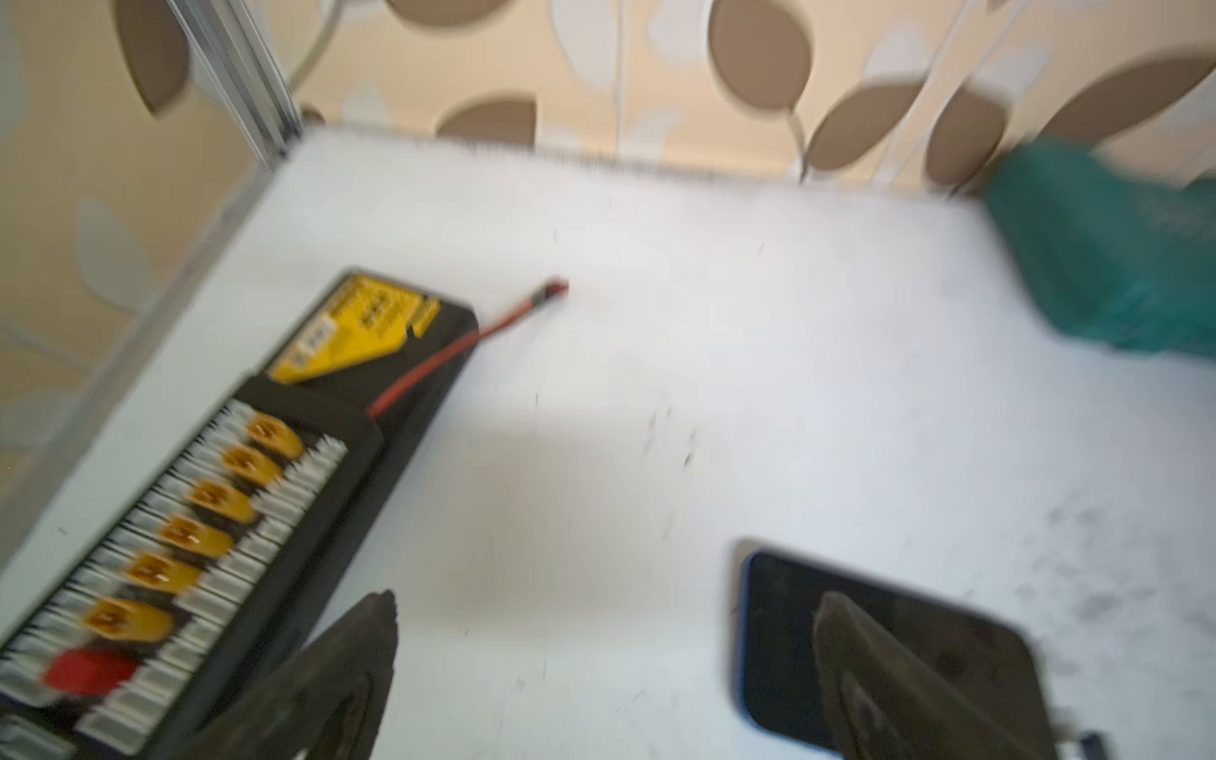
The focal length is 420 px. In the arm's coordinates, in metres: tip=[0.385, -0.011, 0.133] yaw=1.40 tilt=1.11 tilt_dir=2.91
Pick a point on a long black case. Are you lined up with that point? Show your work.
Long black case: at (218, 499)
Spot straight below the gripper: (573, 664)
Error right in the image ≈ -0.145 m
Error up in the image ≈ 0.047 m
Image right, in the arm's axes = (cos(yaw), sin(yaw)) = (cos(1.40), sin(1.40)) = (0.170, 0.985)
Image up, in the arm's axes = (-sin(yaw), cos(yaw)) = (-0.985, 0.170)
Move = error right * image right + error up * image up = -0.145 * (0.170, 0.985) + 0.047 * (-0.985, 0.170) = (-0.071, -0.135) m
Goal = tip + move = (0.385, -0.011) + (-0.071, -0.135) = (0.314, -0.146) m
Length of the move = sqrt((-0.071)^2 + (-0.135)^2) = 0.153 m
Lined up (within 0.02 m)? 0.153 >= 0.02, so no
